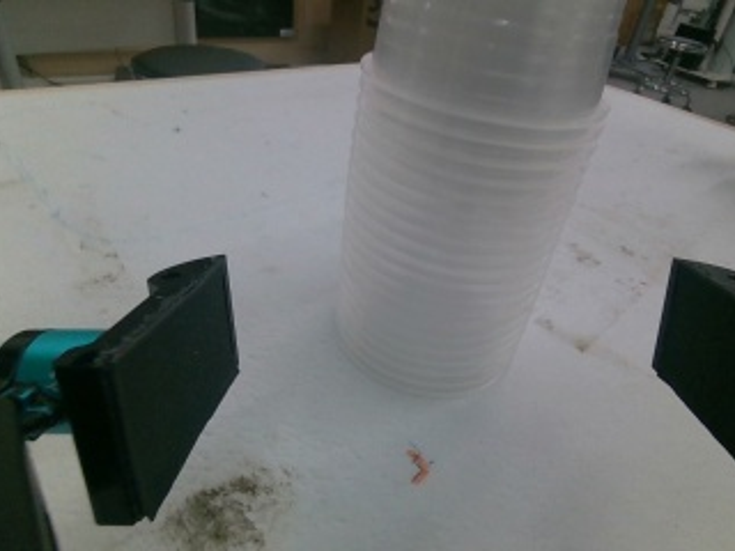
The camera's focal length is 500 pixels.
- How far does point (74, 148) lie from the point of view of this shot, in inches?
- Approximately 11.0 inches.
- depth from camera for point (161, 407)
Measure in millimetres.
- Approximately 75 millimetres.
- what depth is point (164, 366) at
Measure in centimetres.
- Approximately 7.5 centimetres.
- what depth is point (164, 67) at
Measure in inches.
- Approximately 42.4 inches.
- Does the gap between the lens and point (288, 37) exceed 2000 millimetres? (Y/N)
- Y.
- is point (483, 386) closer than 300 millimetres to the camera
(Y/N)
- Y.
